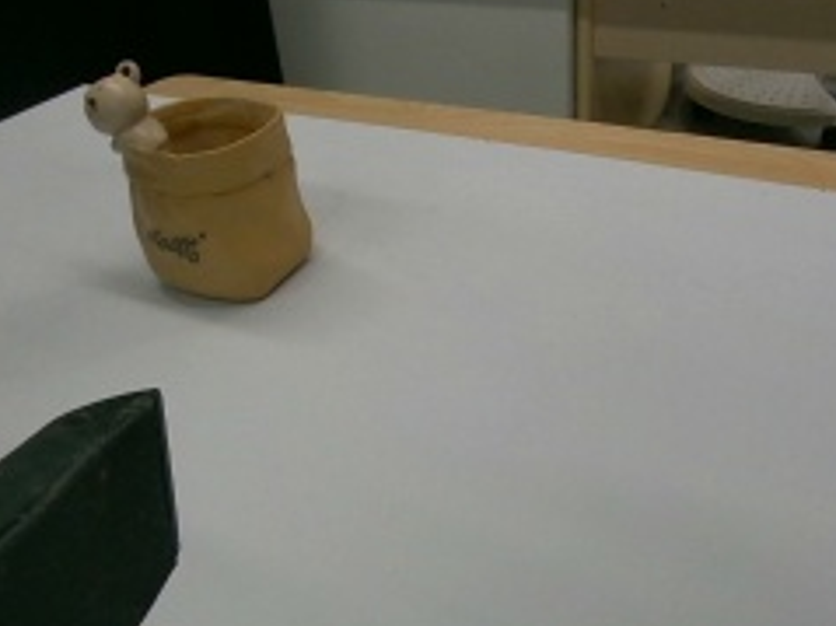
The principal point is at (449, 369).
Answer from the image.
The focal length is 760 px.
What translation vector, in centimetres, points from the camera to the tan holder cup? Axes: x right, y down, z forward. [-10.1, -6.6, 33.9]
